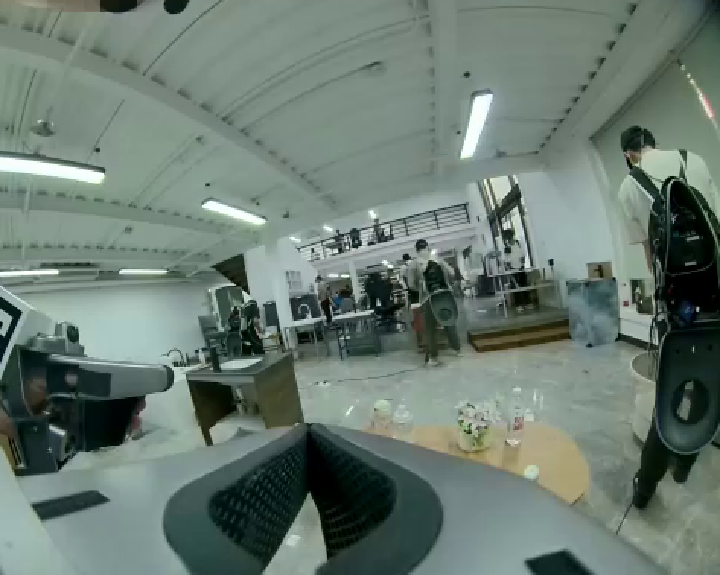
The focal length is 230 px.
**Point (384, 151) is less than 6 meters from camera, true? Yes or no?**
yes

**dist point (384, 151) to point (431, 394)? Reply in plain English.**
Point (384, 151) and point (431, 394) are 2.98 meters apart.

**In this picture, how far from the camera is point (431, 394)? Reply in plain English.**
Relative to the camera, point (431, 394) sits at a depth of 2.19 meters.

